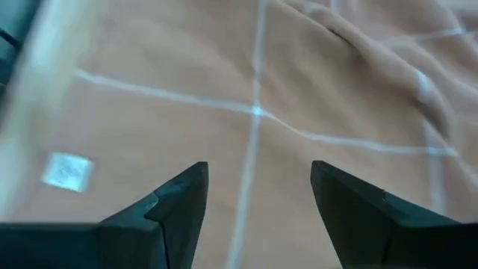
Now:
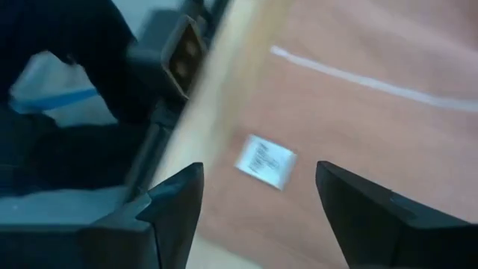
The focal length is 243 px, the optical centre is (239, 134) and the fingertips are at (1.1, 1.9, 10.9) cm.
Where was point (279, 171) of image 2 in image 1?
[80, 178]
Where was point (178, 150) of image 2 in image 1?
out of view
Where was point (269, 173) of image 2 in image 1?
[71, 182]
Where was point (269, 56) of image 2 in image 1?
[74, 79]
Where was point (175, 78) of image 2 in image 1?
out of view
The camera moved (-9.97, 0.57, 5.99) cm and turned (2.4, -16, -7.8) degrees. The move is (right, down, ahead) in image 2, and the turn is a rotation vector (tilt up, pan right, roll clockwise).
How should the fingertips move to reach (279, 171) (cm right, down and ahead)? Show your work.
Match in image 1: (80, 178)
Lens distortion: small
Without the rotation = (80, 178) rotated by (-2.4, 16, 7.8) degrees = (159, 167)
Disparity in x = 159 - 279 = -120 px
Pixels from centre = 159 - 239 = -80 px
Depth = (focal length × move right - pixels from centre × move ahead) / disparity = (243 × (-9.97) - (-80) × 5.99) / (-120) = (-2422.71 - (-479.2)) / (-120) = -1943.51 / (-120) = 16.2 cm
Right of the camera = (x - centre x) × depth / focal length = (279 - 239) × 16.2 / 243 = 2.7 cm
Down from the camera = (y - centre y) × depth / focal length = (171 - 134) × 16.2 / 243 = 2.5 cm
From the fingertips = (right, down, depth) - fingertips = (2.7, 2.5, 16.2) - (1.1, 1.9, 10.9) = (1.6, 0.6, 5.3) cm
Is that point where the fingertips would close? no
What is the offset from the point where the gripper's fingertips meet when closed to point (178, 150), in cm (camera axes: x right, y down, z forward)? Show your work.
Match in image 1: out of view, so can't triangulate
Depth by eye ≈ 16.9 cm
Right of the camera = (x - centre x) × depth / focal length = (178 - 239) × 16.9 / 243 = -4.2 cm
Down from the camera = (y - centre y) × depth / focal length = (150 - 134) × 16.9 / 243 = 1.1 cm
From the fingertips = (right, down, depth) - fingertips = (-4.2, 1.1, 16.9) - (1.1, 1.9, 10.9) = (-5.3, -0.8, 6.0) cm
Is that point where the fingertips would close? no
